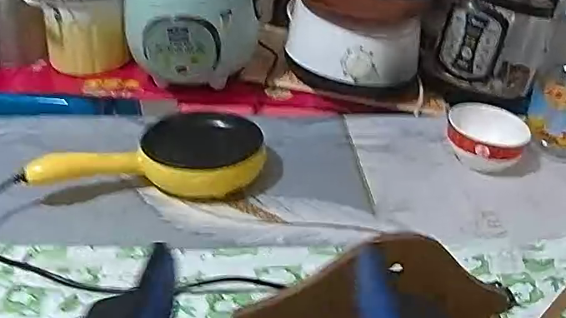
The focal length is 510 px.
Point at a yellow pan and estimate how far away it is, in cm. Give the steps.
Position in the image: (194, 156)
Edges: (41, 156), (266, 156)
Apparent size = 266 - 41 = 225 px
Real size: about 26.1 cm
Distance from the camera = focal length * real size / apparent size = 510 * 26.1 / 225 = 59.2 cm
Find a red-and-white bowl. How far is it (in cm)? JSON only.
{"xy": [486, 137], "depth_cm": 64.2}
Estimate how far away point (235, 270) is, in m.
0.467
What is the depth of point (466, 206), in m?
0.585
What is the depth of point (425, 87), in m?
0.858
